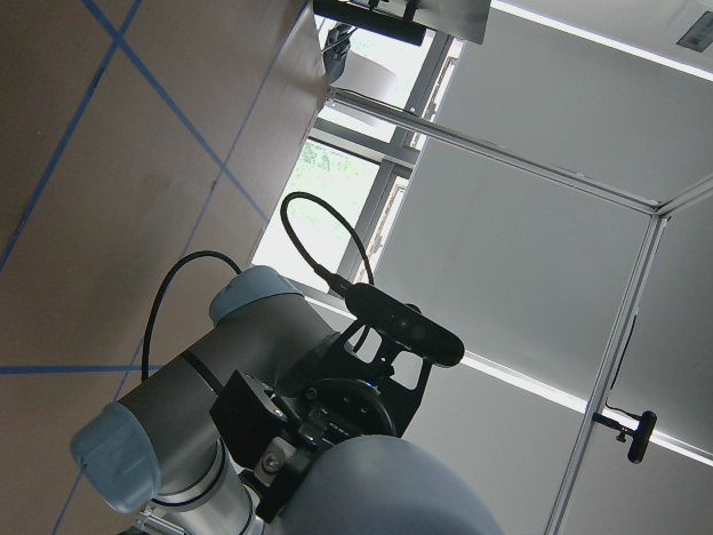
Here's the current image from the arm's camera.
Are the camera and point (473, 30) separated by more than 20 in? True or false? true
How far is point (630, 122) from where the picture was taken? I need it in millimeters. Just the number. 2324
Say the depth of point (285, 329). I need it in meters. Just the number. 0.460
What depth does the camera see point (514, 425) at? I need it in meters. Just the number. 2.128
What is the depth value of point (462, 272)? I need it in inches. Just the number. 89.7
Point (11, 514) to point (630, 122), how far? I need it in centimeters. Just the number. 251.2
